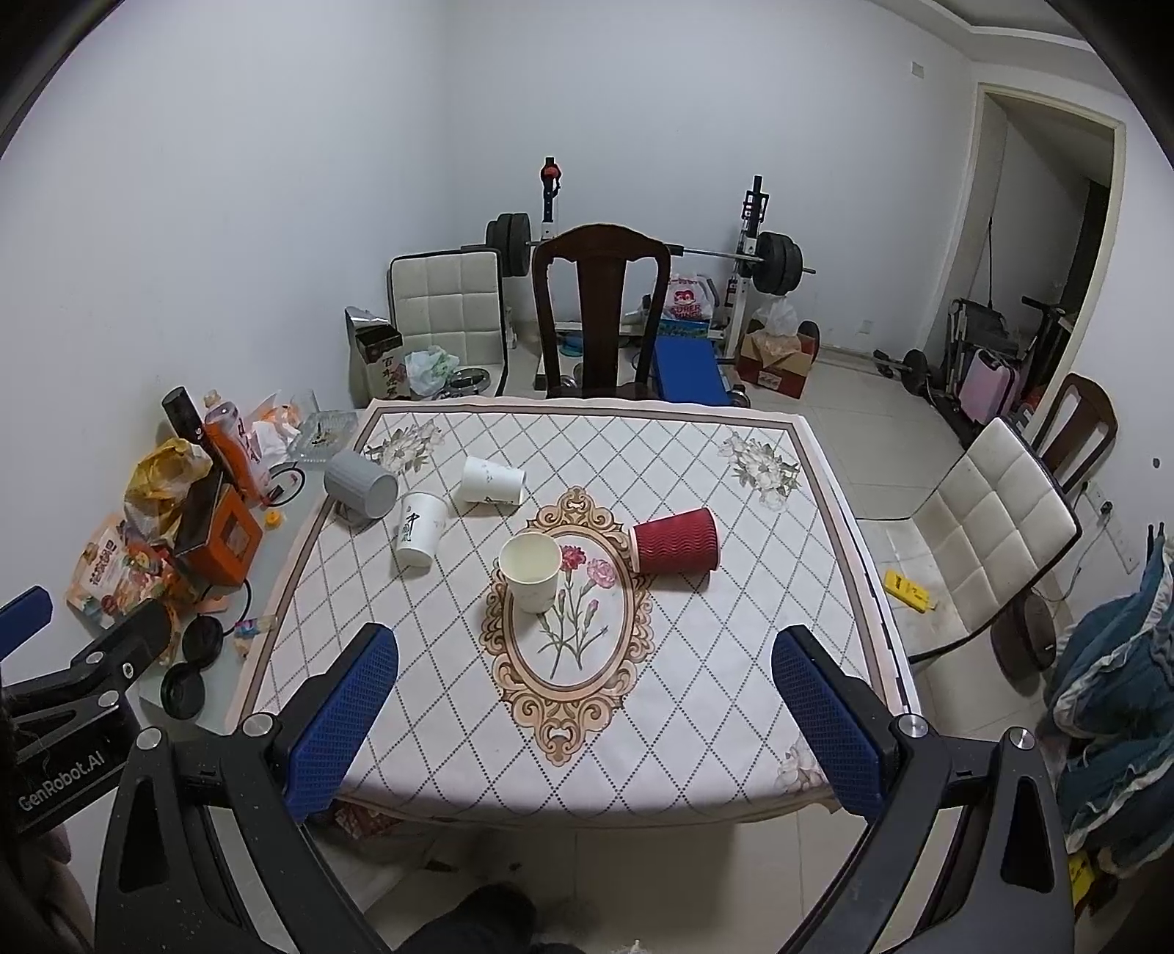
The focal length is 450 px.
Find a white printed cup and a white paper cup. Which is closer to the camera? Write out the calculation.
White printed cup: pixel (486, 481), depth ≈ 65.0 cm
White paper cup: pixel (532, 558), depth ≈ 53.0 cm
Comparison: 53.0 < 65.0
Closer to the camera: white paper cup
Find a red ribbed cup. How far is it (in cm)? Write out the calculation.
Position in the image: (674, 544)
Edges: (631, 558), (717, 536)
Size in pixels = √((717 - 631)² + (558 - 536)²) = 89 px
Actual size ≈ 11.4 cm
Distance = focal length · actual size / size in pixels = 450 · 11.4 / 89 = 57.6 cm
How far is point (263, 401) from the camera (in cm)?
81.7
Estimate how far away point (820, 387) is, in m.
2.326
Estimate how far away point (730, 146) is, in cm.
168.9
